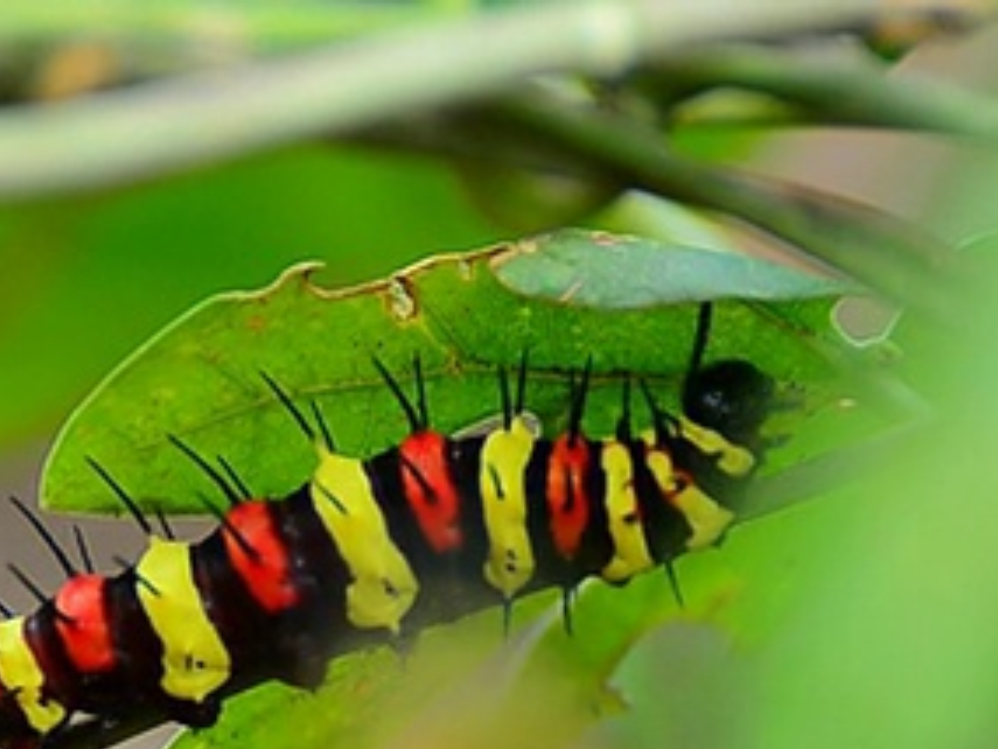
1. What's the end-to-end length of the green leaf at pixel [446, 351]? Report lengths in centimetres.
roughly 3.8cm
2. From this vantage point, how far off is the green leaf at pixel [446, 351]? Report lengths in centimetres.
roughly 20.0cm
